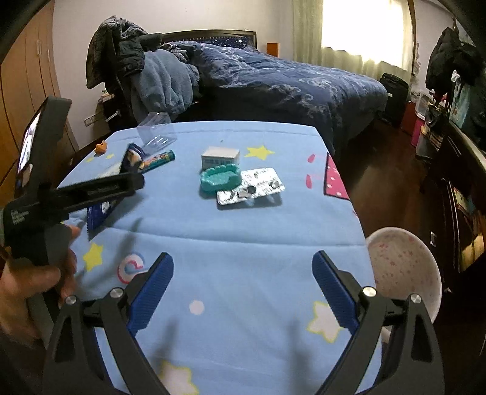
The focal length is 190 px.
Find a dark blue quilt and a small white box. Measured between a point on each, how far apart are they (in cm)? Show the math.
Dark blue quilt: pixel (287, 91), depth ≈ 54.2 cm
Small white box: pixel (215, 156), depth ≈ 25.4 cm
Gap across the image ≈ 36.6 cm
Depth gap = 54.2 − 25.4 = 28.8 cm
Distance = √(gap across the image² + depth gap²) = √(36.6² + 28.8²) = 46.6 cm
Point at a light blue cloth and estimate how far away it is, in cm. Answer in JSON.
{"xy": [242, 258], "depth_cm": 17.1}
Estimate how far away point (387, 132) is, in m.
1.694
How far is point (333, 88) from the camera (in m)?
0.525
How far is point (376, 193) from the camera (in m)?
0.965
